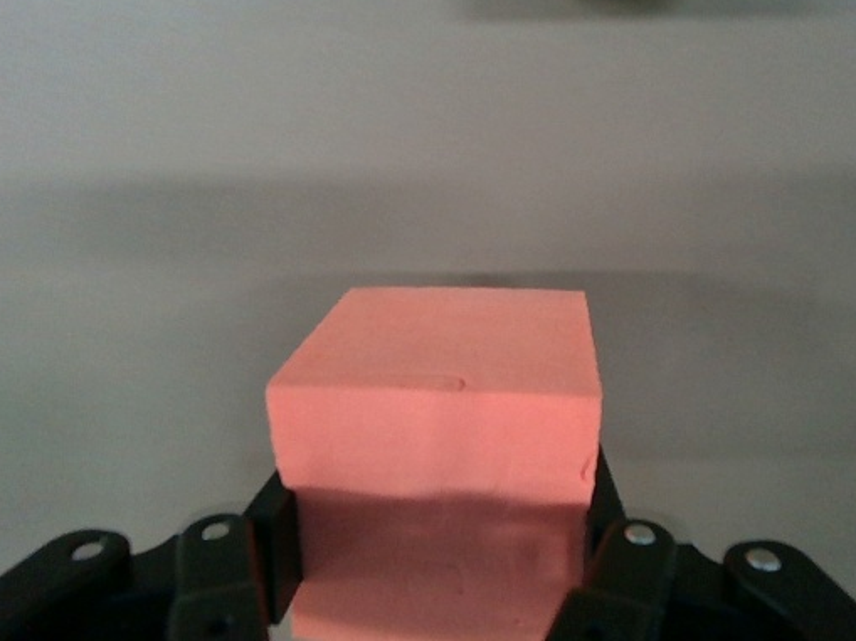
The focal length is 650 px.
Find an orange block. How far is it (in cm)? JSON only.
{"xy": [434, 413], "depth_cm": 11.5}
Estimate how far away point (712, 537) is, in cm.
26.1
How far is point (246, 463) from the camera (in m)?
0.258
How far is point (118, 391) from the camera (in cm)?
25.0
